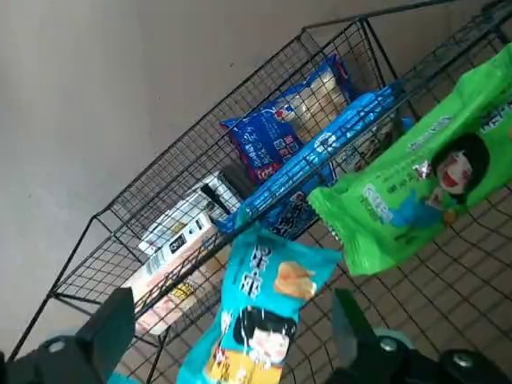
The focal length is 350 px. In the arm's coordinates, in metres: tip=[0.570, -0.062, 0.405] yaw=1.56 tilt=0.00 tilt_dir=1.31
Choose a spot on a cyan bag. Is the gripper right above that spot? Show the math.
Cyan bag: at (253, 313)
Going straight down, the gripper lands at: (236, 286)
Error right in the image ≈ 0.007 m
Error up in the image ≈ -0.013 m
Image right, in the arm's axes = (cos(yaw), sin(yaw)) = (cos(1.56), sin(1.56)) = (0.011, 1.000)
Image up, in the arm's axes = (-sin(yaw), cos(yaw)) = (-1.000, 0.011)
Move = error right * image right + error up * image up = 0.007 * (0.011, 1.000) + (-0.013) * (-1.000, 0.011) = (0.013, 0.007) m
New position = tip + move = (0.570, -0.062) + (0.013, 0.007) = (0.583, -0.055) m
Length of the move = sqrt(0.013^2 + 0.007^2) = 0.015 m
Lined up (within 0.02 m)? 0.015 < 0.02, so yes
